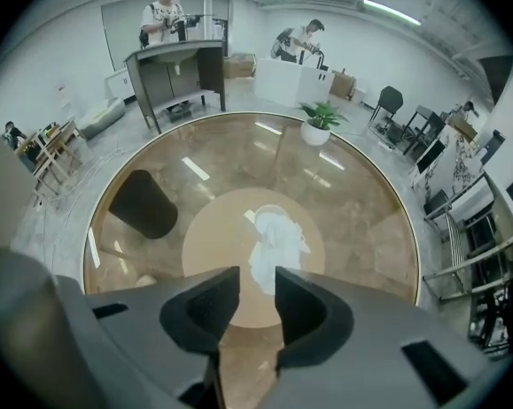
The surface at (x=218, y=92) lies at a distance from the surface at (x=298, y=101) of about 0.99 m.
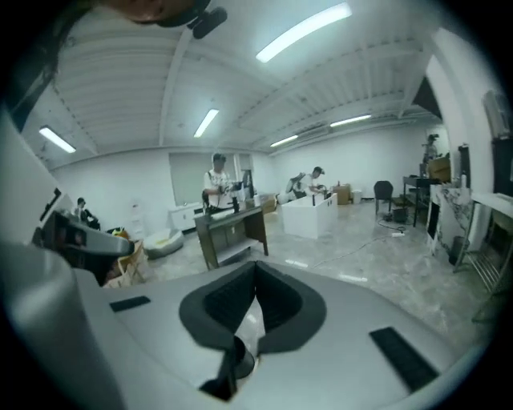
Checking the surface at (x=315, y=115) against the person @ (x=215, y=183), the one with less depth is the person @ (x=215, y=183).
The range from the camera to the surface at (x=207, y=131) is 3.07 m.
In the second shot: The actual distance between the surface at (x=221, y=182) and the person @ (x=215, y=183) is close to 0.09 m.
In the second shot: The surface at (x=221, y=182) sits 1.77 m from the camera.
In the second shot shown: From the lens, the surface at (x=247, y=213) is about 1.39 m away.
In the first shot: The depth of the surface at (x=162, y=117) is 1.21 m.
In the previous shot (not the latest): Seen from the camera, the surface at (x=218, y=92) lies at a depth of 1.12 m.
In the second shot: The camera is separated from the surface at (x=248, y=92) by 1.82 m.
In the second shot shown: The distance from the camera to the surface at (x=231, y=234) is 1.73 m.
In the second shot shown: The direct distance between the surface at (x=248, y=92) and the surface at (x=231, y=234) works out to 2.60 m.
